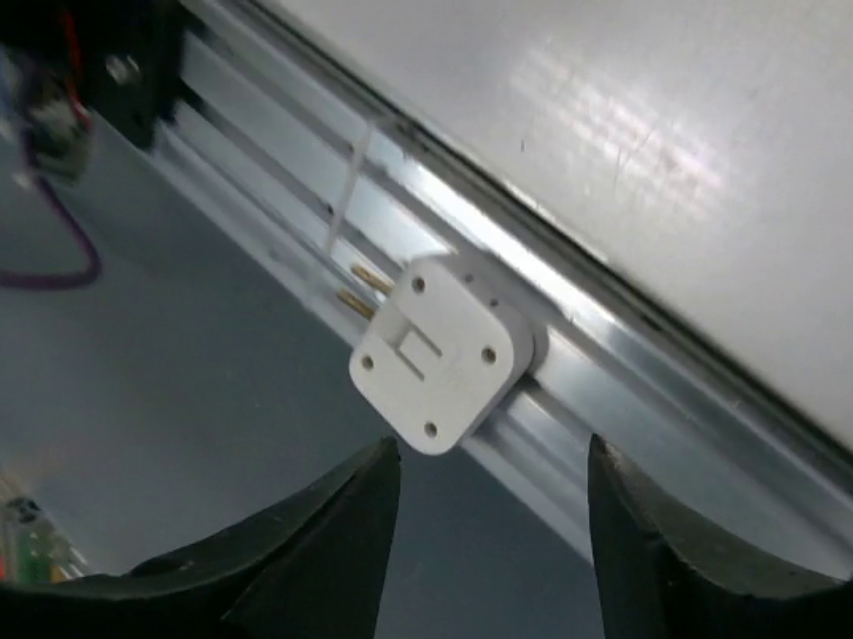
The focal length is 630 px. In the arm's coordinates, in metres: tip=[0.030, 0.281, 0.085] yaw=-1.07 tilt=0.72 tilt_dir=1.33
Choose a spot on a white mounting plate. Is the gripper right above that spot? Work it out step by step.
White mounting plate: pixel (437, 355)
Where the gripper would land: (625, 354)
Gap right in the image ≈ -0.061 m
Gap up in the image ≈ -0.005 m
Image right, in the arm's axes = (cos(yaw), sin(yaw)) = (cos(-1.07), sin(-1.07)) = (0.480, -0.877)
Image up, in the arm's axes = (-sin(yaw), cos(yaw)) = (0.877, 0.480)
Move = gap right · image right + gap up · image up = -0.061 · (0.480, -0.877) + (-0.005) · (0.877, 0.480) = (-0.034, 0.051) m
Target = tip + move = (0.030, 0.281) + (-0.034, 0.051) = (-0.004, 0.332) m
Length of the move = √((-0.034)² + 0.051²) = 0.061 m
Lined up (within 0.02 m)? 0.061 ≥ 0.02, so no
